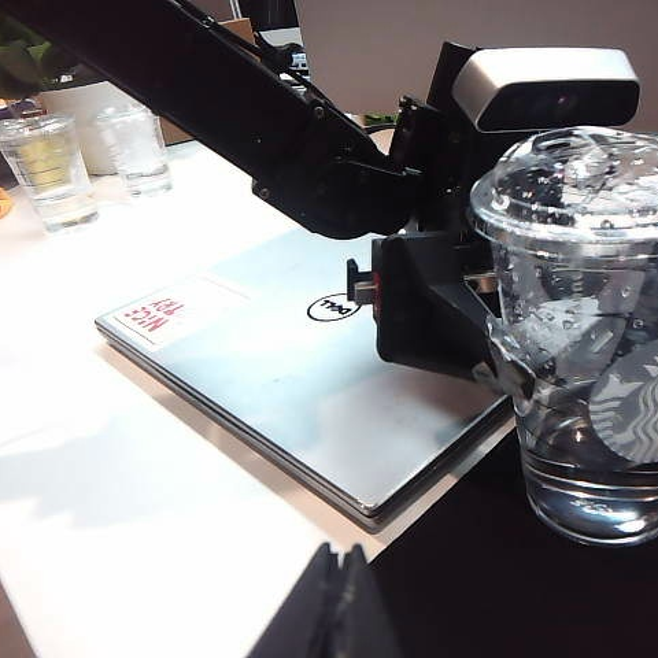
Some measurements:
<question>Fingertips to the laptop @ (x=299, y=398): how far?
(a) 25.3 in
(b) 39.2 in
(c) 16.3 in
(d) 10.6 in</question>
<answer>d</answer>
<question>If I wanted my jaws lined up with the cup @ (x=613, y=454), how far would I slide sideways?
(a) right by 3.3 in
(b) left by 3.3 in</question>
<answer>a</answer>
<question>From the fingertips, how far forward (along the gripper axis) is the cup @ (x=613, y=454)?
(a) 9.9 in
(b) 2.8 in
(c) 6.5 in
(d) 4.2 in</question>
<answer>d</answer>
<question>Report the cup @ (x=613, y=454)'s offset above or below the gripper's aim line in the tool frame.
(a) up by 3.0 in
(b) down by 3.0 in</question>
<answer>b</answer>
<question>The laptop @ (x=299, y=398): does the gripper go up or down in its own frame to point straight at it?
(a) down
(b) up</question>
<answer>a</answer>
